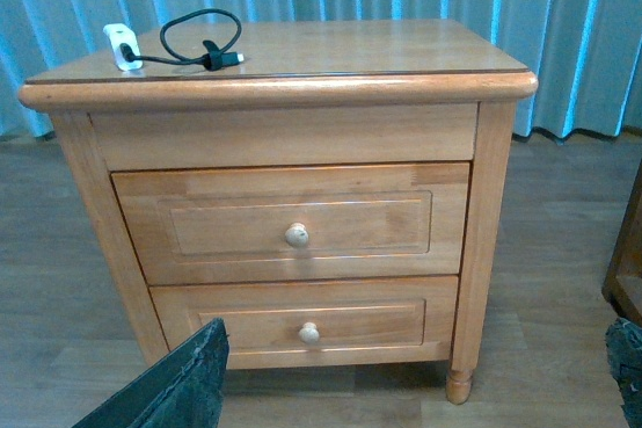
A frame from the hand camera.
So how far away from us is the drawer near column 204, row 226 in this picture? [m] 0.505 meters, roughly.
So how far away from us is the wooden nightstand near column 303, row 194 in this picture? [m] 0.490 meters, roughly.
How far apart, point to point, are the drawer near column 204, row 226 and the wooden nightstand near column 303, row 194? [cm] 11.7 centimeters or so.
